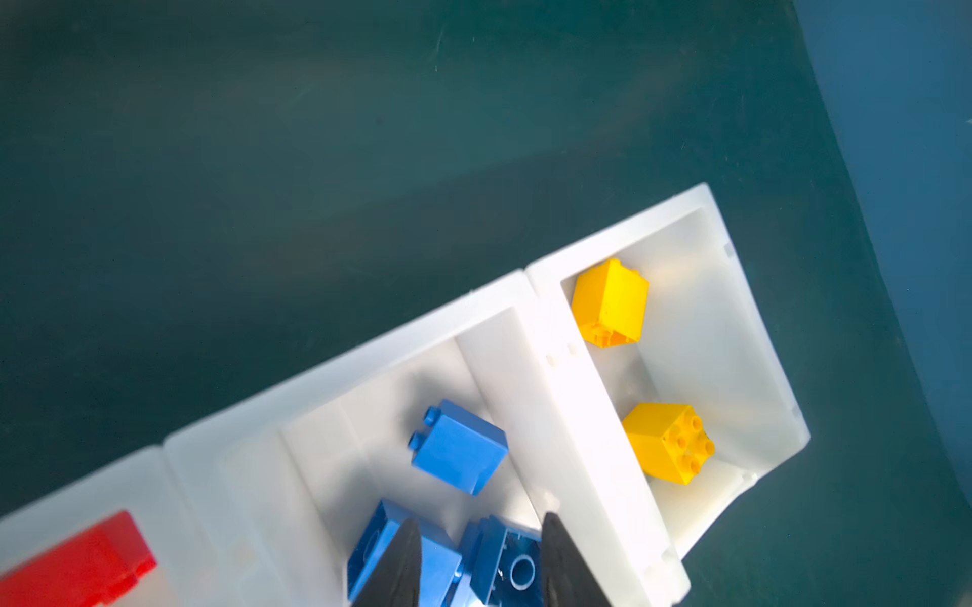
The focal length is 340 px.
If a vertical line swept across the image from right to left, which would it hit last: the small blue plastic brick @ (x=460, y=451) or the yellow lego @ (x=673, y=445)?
the small blue plastic brick
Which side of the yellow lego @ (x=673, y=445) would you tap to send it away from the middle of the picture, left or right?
left
